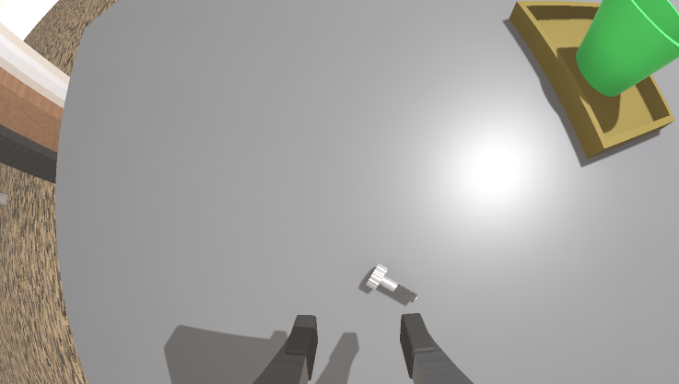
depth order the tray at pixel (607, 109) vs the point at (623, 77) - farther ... the tray at pixel (607, 109)
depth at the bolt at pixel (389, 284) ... 12.9 cm
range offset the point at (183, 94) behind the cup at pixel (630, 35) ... 9.9 cm
